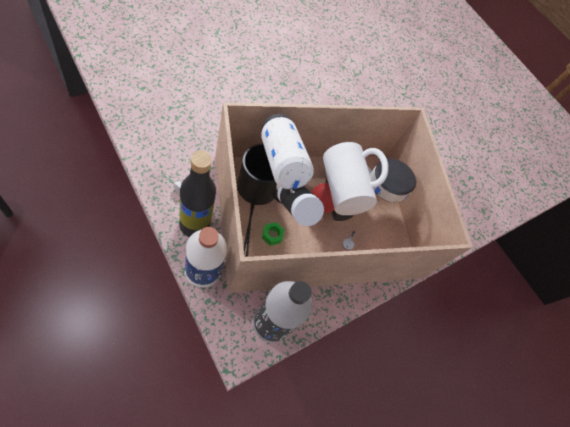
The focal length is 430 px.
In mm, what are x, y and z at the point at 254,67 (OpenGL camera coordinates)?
(-76, 357, -1044)

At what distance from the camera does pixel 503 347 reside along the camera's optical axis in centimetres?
175.6

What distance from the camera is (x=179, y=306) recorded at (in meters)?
1.533

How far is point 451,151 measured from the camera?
1.067 meters

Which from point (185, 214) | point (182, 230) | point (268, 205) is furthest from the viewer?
point (268, 205)

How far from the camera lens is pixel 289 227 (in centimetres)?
86.9

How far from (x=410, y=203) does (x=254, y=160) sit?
34.0cm

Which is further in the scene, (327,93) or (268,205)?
(327,93)

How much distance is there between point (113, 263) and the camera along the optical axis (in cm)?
154.5

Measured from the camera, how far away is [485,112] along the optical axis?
1.157m

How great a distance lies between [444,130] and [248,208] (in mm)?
559

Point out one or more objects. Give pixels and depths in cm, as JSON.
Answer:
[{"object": "nut", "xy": [276, 229], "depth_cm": 84.8}, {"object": "bottle", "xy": [204, 257], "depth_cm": 66.8}, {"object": "can", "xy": [394, 181], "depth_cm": 82.5}, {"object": "mug", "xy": [352, 177], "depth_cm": 73.3}]

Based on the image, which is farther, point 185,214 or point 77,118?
point 77,118

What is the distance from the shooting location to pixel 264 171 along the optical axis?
35.59 inches

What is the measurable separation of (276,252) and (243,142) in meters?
0.232

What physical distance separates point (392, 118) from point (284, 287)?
44.1 centimetres

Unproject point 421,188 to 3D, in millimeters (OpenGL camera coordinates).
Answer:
(273, 50, -869)

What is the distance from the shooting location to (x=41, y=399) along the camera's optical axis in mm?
1311
